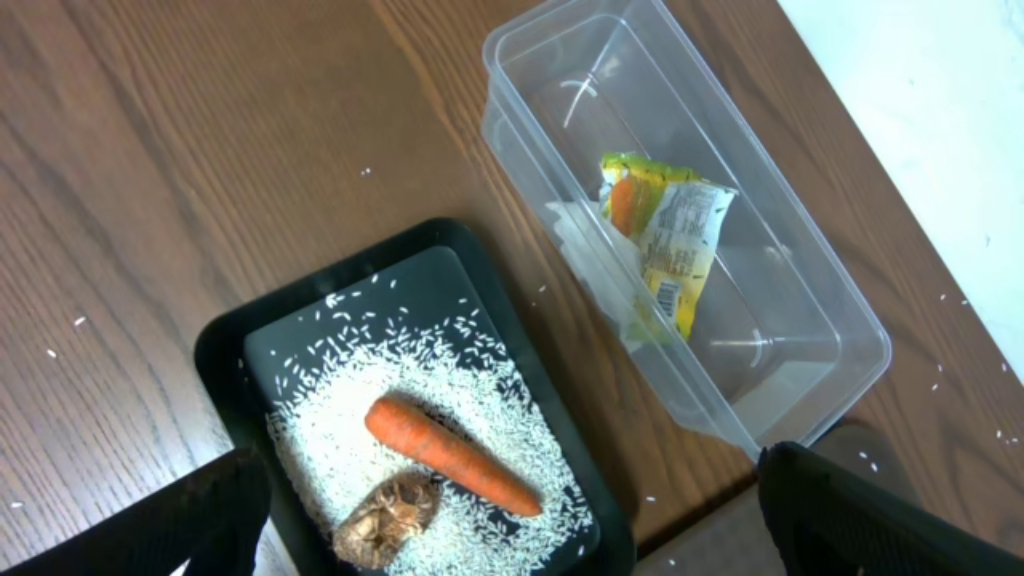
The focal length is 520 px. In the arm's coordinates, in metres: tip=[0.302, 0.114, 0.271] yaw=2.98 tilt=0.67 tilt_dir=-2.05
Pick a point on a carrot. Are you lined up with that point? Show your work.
Carrot: pixel (400, 424)
Spot straight below the gripper: (415, 402)
Gap right in the image: about -0.010 m
Gap up in the image: about -0.013 m
Image right, in the arm's axes = (cos(yaw), sin(yaw)) = (cos(2.98), sin(2.98)) = (-0.987, 0.161)
Image up, in the arm's axes = (-sin(yaw), cos(yaw)) = (-0.161, -0.987)
Move = gap right * image right + gap up * image up = -0.010 * (-0.987, 0.161) + (-0.013) * (-0.161, -0.987) = (0.012, 0.011) m
New position = tip + move = (0.302, 0.114) + (0.012, 0.011) = (0.314, 0.125) m
Length of the move = sqrt(0.012^2 + 0.011^2) = 0.016 m
Lined up (within 0.02 m)? 0.016 < 0.02, so yes
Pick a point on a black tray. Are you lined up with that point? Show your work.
Black tray: pixel (240, 399)
Spot straight below the gripper: (415, 402)
Gap right in the image: about -0.112 m
Gap up in the image: about 0.001 m
Image right, in the arm's axes = (cos(yaw), sin(yaw)) = (cos(2.98), sin(2.98)) = (-0.987, 0.161)
Image up, in the arm's axes = (-sin(yaw), cos(yaw)) = (-0.161, -0.987)
Move = gap right * image right + gap up * image up = -0.112 * (-0.987, 0.161) + 0.001 * (-0.161, -0.987) = (0.110, -0.019) m
New position = tip + move = (0.302, 0.114) + (0.110, -0.019) = (0.412, 0.095) m
Length of the move = sqrt(0.110^2 + (-0.019)^2) = 0.112 m
Lined up (within 0.02 m)? 0.112 >= 0.02, so no
